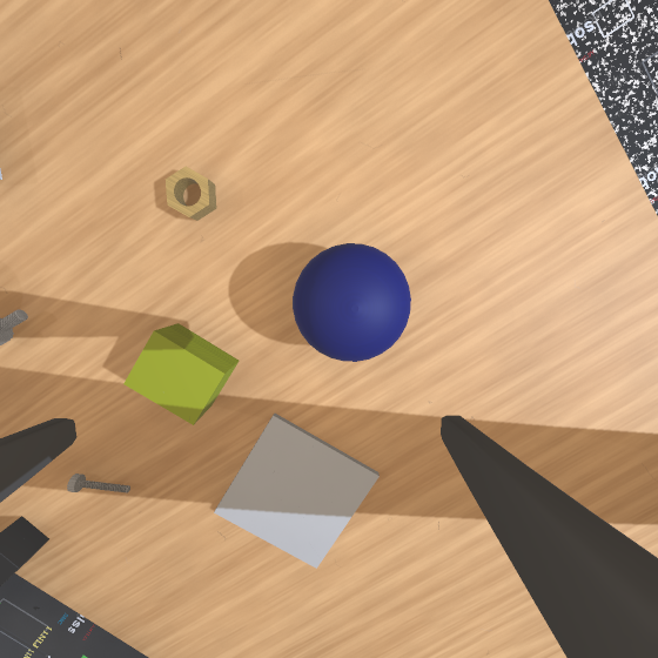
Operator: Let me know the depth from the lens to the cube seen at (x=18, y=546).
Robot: 24.3 cm
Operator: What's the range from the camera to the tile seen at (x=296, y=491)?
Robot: 24.8 cm
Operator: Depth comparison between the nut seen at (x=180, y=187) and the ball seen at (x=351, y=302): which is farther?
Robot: The nut
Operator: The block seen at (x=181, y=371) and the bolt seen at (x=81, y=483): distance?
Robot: 12.7 cm
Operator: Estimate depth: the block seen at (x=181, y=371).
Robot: 20.7 cm
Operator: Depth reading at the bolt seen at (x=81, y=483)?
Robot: 24.6 cm
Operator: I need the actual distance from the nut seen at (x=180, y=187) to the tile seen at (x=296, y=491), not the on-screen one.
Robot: 21.8 cm
